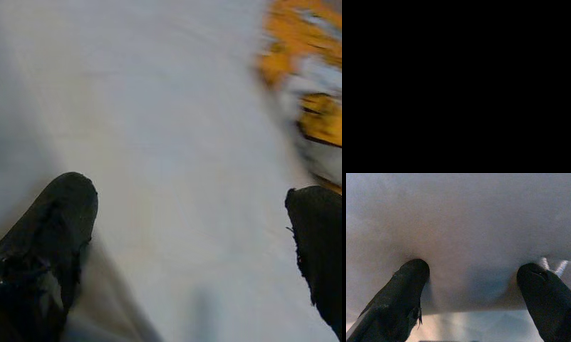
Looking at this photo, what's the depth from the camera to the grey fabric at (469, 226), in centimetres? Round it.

approximately 8 centimeters

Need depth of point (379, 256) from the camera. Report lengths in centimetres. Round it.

approximately 9 centimeters

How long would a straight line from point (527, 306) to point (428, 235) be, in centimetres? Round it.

approximately 7 centimeters

